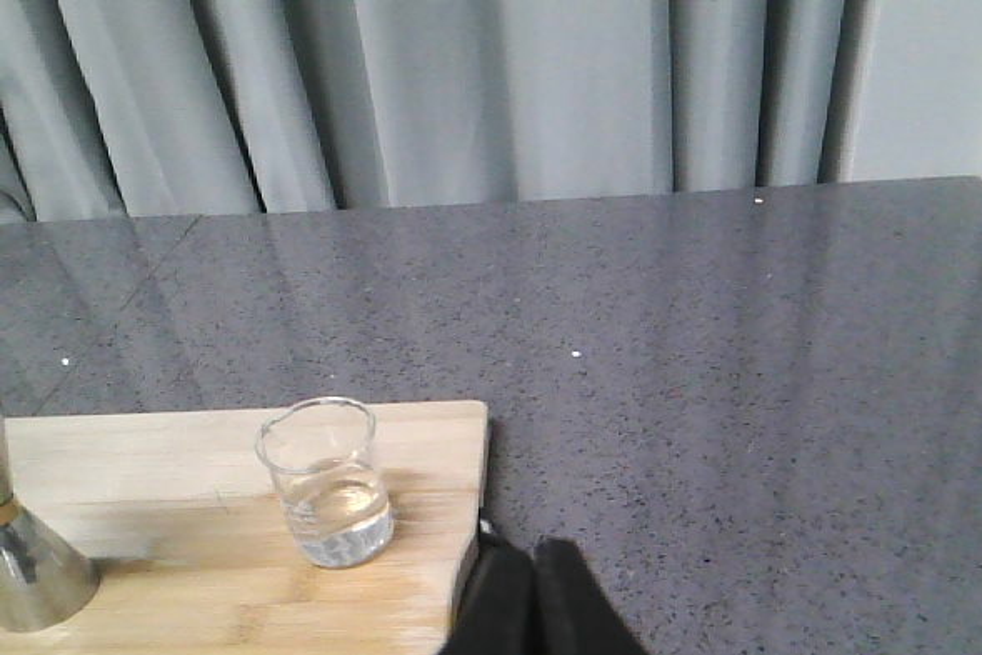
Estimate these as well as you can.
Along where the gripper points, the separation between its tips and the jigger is 189 millimeters.
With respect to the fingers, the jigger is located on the left.
